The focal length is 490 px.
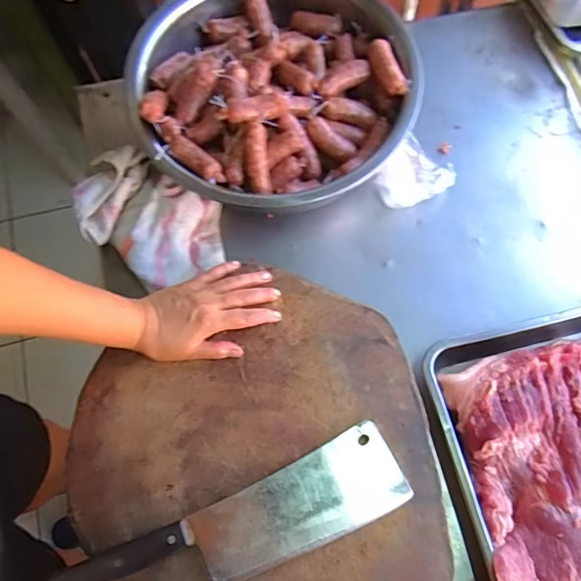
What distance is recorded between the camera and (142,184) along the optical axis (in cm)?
70.6

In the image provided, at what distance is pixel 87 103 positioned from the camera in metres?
0.842

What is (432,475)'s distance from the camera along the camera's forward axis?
50.1 cm

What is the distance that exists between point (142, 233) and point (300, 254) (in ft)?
0.710

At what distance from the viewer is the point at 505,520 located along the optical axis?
20.44 inches

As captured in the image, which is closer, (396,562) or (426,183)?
(396,562)

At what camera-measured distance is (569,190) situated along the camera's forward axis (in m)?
0.725

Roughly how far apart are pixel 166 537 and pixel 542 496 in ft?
1.380

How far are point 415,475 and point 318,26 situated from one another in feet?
2.077

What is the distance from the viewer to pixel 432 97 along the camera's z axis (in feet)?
2.635

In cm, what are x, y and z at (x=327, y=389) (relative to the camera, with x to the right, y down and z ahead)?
(4.3, 11.4, 54.2)

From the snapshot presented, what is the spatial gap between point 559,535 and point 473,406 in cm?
16.7

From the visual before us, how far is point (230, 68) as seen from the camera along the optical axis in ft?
2.153

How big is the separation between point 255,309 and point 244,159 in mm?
196

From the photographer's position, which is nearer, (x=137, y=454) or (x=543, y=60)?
(x=137, y=454)

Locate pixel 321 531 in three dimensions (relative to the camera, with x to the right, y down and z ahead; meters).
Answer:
(0.032, 0.250, 0.478)

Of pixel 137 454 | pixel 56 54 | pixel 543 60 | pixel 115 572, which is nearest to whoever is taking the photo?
pixel 115 572

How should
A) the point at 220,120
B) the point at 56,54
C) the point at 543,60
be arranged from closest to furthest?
the point at 220,120, the point at 543,60, the point at 56,54

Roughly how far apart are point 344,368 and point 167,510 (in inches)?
9.59

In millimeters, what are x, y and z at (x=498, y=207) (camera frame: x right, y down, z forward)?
(308, -118, 727)

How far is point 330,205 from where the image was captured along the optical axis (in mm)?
734

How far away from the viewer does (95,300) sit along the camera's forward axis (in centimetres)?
49.9

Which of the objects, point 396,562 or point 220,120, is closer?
point 396,562
